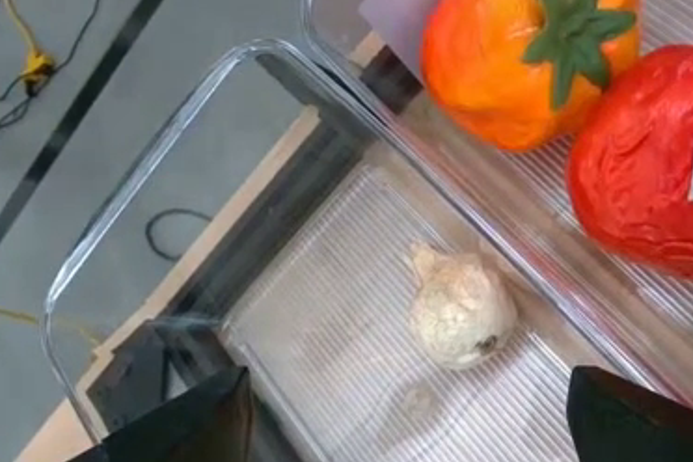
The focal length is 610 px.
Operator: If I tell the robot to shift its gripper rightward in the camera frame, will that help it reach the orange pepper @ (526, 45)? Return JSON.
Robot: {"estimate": "yes"}
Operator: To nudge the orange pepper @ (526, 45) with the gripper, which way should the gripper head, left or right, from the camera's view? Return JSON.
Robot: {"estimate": "right"}
